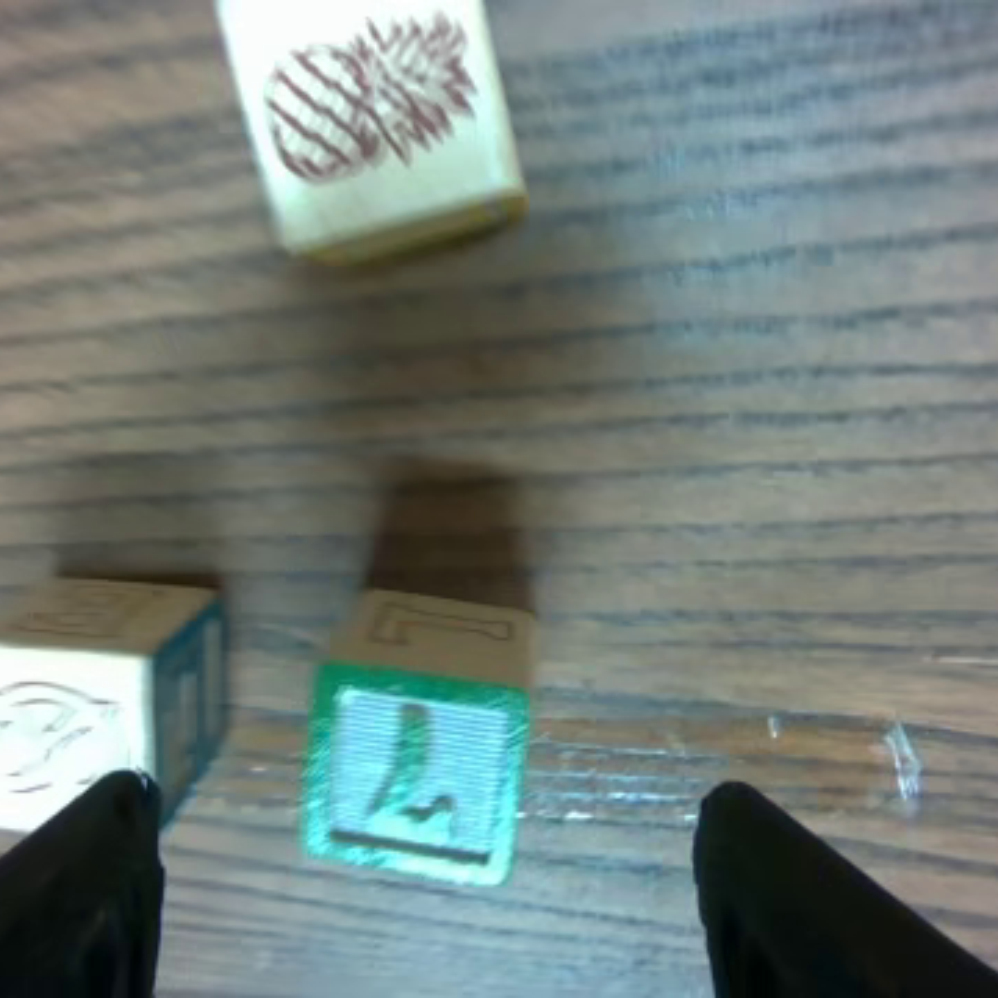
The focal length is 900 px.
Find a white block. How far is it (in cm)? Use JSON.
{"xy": [367, 73], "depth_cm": 10.2}
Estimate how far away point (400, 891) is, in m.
0.158
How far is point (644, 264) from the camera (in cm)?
13.3
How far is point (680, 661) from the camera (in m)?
0.145
